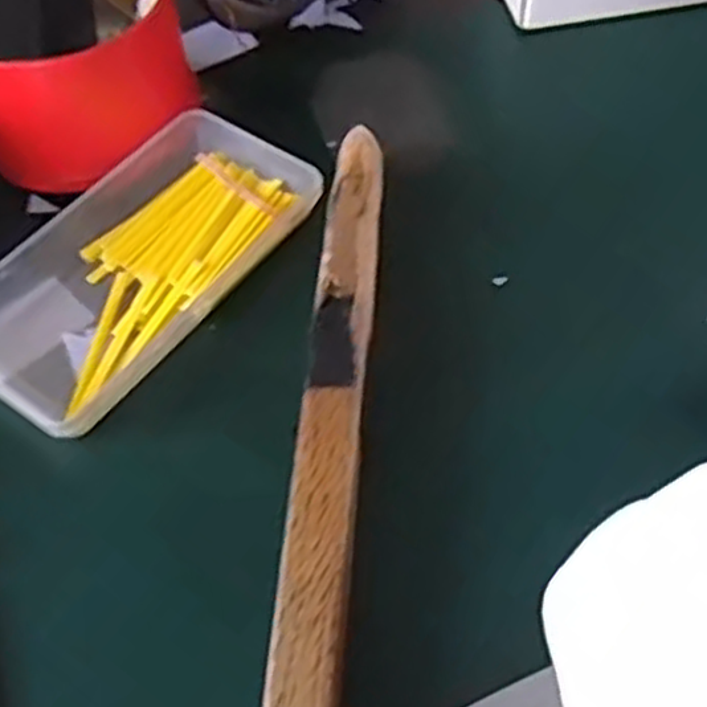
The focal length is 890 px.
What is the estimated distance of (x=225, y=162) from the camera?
400mm

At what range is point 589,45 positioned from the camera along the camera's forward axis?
451 millimetres

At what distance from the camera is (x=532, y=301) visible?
1.196 ft

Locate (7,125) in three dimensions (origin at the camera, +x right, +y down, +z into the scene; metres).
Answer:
(-0.145, -0.096, 0.379)

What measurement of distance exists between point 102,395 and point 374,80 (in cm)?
21.8

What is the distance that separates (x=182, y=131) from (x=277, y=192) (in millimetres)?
57

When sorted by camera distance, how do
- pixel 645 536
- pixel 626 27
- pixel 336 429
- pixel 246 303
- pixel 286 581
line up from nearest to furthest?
pixel 645 536 < pixel 286 581 < pixel 336 429 < pixel 246 303 < pixel 626 27

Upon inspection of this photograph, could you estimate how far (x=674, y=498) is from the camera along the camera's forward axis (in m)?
0.180

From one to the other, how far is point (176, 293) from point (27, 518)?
0.103m

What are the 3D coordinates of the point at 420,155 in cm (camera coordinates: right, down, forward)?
(3.0, -8.9, 40.7)

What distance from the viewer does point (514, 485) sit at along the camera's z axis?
31.8cm

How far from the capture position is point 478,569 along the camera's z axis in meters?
0.300

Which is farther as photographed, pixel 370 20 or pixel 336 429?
pixel 370 20

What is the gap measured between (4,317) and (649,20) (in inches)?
13.49

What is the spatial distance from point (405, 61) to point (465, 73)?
32 mm

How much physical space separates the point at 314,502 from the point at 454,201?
6.54 inches

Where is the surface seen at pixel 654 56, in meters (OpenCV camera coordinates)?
(0.148, -0.145, 0.443)

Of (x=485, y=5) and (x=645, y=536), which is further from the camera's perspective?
(x=485, y=5)

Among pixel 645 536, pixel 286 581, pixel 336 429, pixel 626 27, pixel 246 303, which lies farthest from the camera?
pixel 626 27

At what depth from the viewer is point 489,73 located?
0.447 m

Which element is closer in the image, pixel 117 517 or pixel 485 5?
pixel 117 517

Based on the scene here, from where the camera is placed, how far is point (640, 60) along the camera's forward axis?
1.450 ft

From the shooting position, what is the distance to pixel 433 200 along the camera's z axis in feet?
1.286
